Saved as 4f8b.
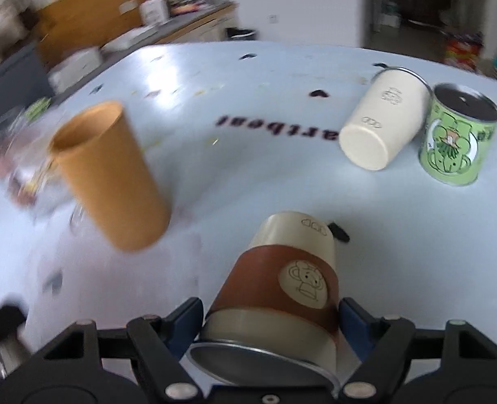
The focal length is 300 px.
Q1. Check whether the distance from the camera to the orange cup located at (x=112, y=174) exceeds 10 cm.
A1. Yes

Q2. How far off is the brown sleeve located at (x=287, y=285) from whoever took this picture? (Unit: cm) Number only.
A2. 11.9

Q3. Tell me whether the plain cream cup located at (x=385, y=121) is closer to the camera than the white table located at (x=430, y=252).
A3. No

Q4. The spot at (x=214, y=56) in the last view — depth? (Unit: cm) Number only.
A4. 57.0

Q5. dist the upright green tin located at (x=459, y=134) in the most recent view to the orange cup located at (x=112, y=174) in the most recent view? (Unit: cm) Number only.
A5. 28.1

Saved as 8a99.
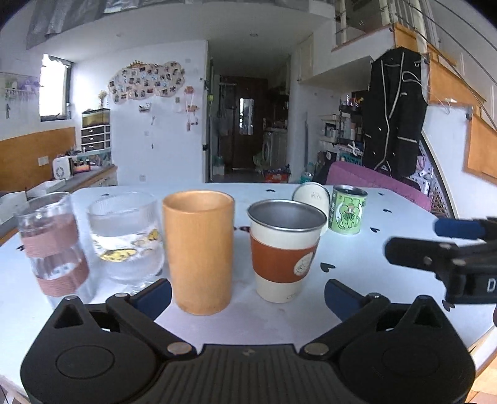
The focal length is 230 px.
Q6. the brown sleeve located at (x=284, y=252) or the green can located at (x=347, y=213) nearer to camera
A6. brown sleeve

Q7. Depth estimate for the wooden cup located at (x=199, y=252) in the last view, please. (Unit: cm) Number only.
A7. 19.5

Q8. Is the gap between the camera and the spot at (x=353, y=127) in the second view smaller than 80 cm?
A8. No

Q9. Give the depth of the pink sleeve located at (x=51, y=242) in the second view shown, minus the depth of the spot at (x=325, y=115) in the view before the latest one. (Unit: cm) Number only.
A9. -19.2

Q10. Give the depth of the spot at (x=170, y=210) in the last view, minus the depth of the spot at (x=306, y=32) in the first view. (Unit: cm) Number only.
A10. -203.2

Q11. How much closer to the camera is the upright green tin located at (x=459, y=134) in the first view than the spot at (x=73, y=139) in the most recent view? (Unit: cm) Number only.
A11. 181.6

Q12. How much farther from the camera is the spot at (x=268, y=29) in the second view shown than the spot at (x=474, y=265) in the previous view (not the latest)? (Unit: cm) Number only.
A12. 136.9

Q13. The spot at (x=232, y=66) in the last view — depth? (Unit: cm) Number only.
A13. 296.5

